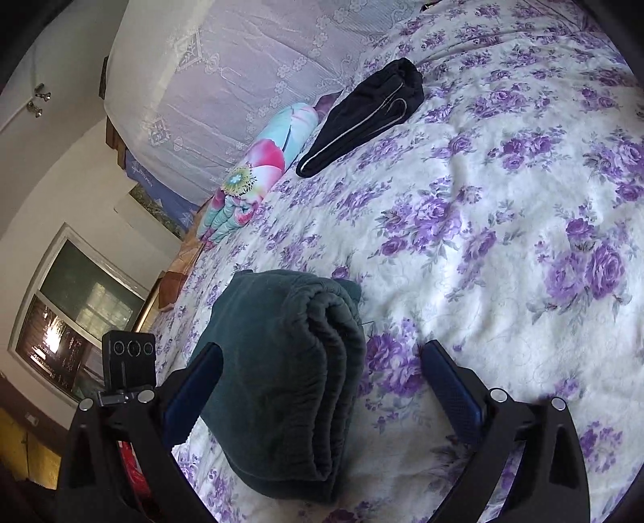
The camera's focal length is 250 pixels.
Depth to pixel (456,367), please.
3.1in.
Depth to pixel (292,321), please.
4.3in.
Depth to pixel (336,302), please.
4.3in.
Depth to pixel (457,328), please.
3.9in.
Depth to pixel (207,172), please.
39.8in.
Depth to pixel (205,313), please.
15.1in.
